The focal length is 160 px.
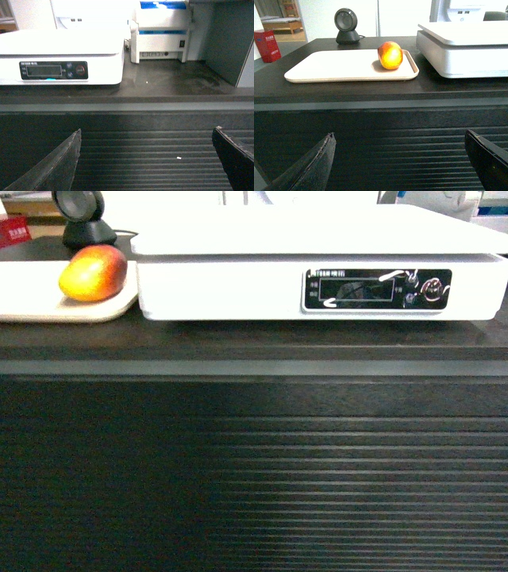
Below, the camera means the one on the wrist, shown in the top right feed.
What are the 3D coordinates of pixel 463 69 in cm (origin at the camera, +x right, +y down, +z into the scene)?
(15.7, -5.1, 30.4)

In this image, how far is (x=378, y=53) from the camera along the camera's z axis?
1.351 ft

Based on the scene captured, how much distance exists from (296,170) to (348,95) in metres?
0.243

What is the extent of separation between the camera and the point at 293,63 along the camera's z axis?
0.499 m

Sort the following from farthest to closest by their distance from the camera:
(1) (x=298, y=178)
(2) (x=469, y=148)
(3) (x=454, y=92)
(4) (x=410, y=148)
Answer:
(4) (x=410, y=148)
(3) (x=454, y=92)
(2) (x=469, y=148)
(1) (x=298, y=178)

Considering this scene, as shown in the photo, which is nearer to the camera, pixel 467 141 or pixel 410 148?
pixel 467 141

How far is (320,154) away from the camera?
80 millimetres

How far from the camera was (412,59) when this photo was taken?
1.425ft

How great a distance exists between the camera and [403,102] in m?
0.315

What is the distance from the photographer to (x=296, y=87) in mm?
348

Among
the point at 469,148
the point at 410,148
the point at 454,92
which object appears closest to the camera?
the point at 469,148

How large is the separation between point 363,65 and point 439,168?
331mm

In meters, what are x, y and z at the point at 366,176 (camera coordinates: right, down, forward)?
(-0.036, 0.206, 0.406)

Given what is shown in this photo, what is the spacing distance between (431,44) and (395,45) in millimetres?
85

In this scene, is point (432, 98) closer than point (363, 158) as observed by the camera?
Yes

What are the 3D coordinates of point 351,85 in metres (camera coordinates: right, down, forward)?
(-0.061, -0.020, 0.343)

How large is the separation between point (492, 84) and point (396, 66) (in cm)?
20.4

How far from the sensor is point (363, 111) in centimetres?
32.0

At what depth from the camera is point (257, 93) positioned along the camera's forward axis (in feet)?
1.078

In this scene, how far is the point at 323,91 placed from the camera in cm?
32.7

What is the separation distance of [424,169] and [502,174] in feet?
1.196

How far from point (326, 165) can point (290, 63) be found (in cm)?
50.0
